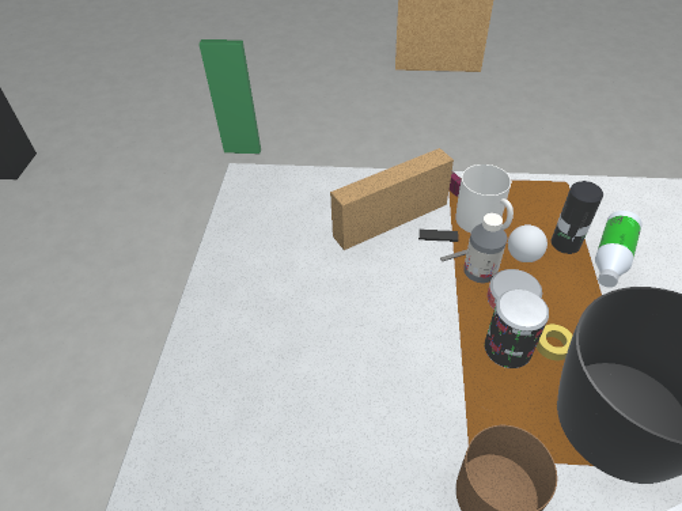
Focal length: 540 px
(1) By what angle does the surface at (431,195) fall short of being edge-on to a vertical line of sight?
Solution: 0°
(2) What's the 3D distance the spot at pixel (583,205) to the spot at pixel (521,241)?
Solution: 4.5 in
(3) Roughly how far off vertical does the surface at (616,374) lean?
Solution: 90°
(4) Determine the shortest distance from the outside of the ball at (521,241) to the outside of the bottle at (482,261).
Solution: 1.0 in
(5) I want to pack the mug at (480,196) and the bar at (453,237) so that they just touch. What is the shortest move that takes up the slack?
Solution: 0.6 in
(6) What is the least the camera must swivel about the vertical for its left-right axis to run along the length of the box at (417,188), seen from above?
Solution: 30°
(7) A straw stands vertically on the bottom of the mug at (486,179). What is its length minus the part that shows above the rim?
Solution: 3.8 in
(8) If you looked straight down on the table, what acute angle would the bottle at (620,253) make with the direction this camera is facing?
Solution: 30°
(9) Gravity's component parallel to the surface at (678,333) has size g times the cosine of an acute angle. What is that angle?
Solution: 6°
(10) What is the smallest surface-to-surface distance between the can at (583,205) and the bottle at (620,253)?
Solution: 1.0 in
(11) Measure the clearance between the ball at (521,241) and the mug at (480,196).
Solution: 0.6 in
